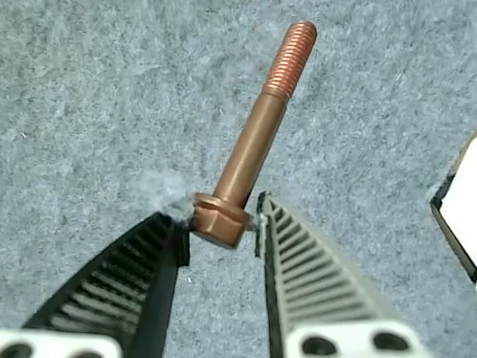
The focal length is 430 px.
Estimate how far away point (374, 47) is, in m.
0.19
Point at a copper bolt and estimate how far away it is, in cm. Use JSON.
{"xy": [221, 220], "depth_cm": 11.9}
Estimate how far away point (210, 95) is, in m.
0.21
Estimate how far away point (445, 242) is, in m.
0.23
